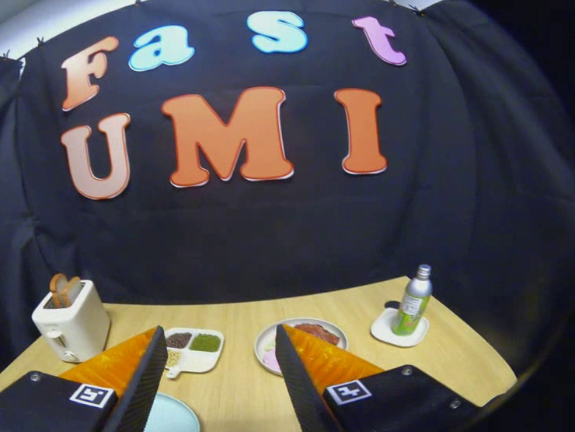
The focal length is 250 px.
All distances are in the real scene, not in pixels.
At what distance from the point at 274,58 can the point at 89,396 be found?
0.864m

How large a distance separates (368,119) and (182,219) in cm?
68.7

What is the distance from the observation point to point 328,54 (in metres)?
0.654

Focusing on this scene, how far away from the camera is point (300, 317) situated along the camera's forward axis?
642 millimetres

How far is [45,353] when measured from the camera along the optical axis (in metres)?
0.330

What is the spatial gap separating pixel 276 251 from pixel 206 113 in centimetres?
52.7

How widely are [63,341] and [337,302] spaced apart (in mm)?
727

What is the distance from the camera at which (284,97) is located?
0.677 metres

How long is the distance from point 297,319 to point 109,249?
0.696m

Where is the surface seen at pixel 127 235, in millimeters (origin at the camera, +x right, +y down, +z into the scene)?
(-536, 74, 735)

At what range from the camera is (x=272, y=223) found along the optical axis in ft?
2.537

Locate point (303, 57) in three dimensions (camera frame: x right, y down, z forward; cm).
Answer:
(8.9, -55.9, 65.0)

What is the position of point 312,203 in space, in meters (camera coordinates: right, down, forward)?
(0.078, -0.043, 0.773)

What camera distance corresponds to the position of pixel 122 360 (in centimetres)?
8.1

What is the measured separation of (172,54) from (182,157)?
0.415m

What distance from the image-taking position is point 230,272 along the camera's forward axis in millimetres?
802

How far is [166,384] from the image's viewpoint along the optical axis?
36.2 cm

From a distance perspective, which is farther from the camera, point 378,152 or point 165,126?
point 378,152

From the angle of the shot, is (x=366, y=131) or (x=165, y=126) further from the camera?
(x=366, y=131)

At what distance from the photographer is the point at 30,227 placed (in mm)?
597

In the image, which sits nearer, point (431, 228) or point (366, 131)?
point (366, 131)
